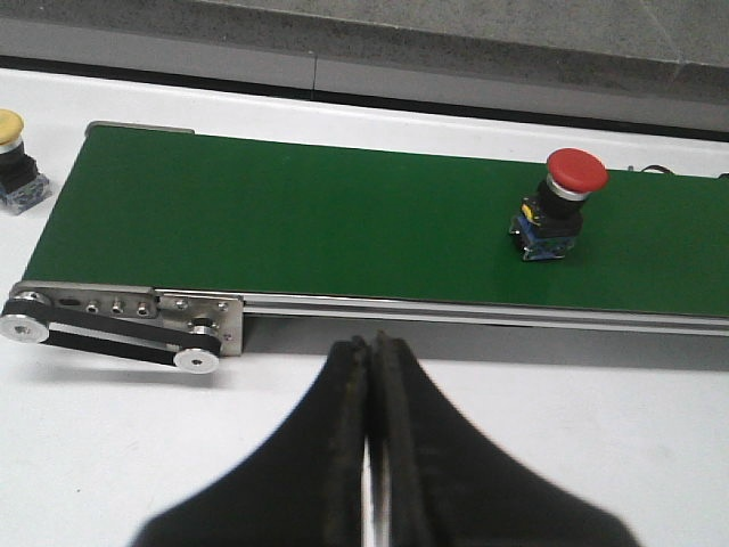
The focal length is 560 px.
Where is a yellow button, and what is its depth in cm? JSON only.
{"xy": [11, 122], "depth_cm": 40.8}
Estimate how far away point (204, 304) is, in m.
0.344
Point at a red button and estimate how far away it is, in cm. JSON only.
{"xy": [578, 171], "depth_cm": 35.0}
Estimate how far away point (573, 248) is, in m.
0.408
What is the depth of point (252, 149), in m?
0.432
